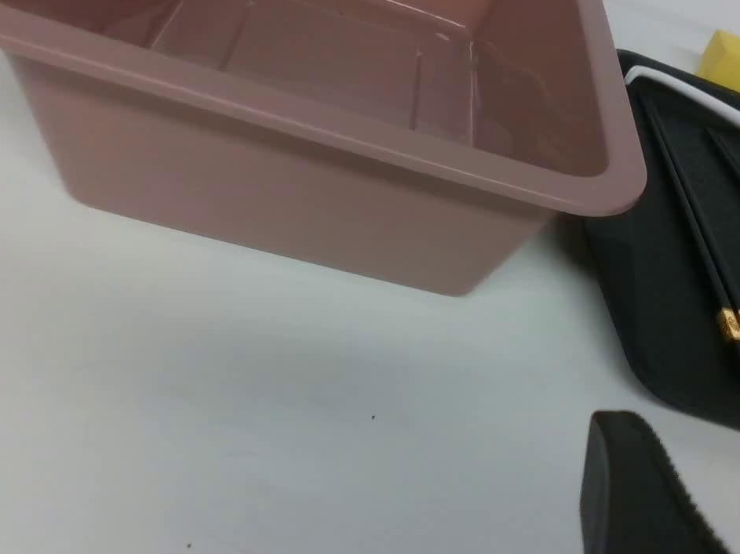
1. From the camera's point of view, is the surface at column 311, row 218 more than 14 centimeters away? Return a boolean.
True
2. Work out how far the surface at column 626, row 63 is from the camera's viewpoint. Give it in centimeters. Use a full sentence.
The range from the camera to the surface at column 626, row 63 is 46.8 centimeters.
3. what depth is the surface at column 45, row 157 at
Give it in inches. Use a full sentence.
The distance between the lens and the surface at column 45, row 157 is 11.5 inches.
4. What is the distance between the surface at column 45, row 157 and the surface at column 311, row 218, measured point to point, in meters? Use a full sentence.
In the real scene, the surface at column 45, row 157 and the surface at column 311, row 218 are separated by 0.113 meters, point to point.
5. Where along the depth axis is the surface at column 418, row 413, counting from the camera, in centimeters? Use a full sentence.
The camera is separated from the surface at column 418, row 413 by 25.6 centimeters.
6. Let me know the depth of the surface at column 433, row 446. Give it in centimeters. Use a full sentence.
The range from the camera to the surface at column 433, row 446 is 24.8 centimeters.
